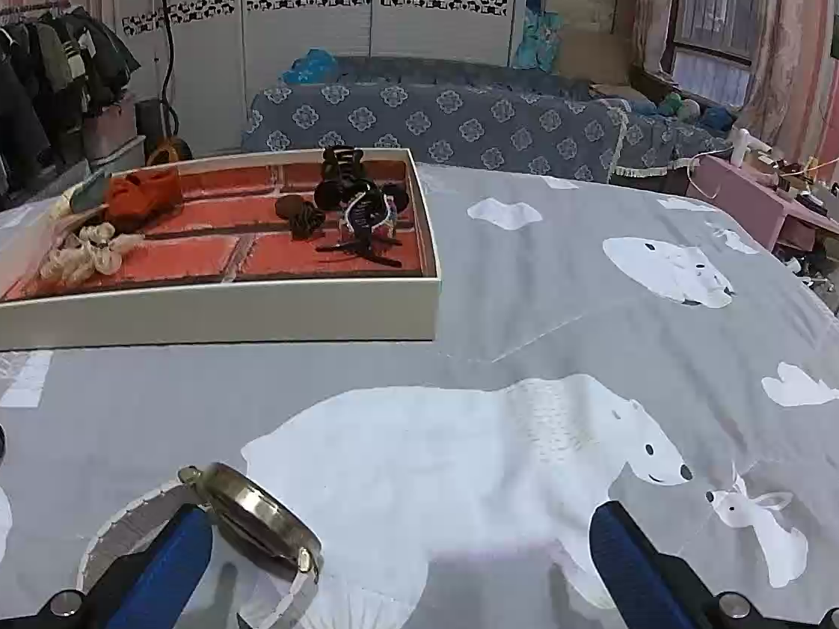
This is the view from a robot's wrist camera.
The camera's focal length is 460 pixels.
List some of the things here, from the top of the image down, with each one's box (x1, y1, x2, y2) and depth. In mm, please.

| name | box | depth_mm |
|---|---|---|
| white storage box | [90, 135, 146, 176] | 2422 |
| orange scrunchie | [105, 168, 183, 230] | 314 |
| beige scrunchie | [39, 222, 143, 287] | 267 |

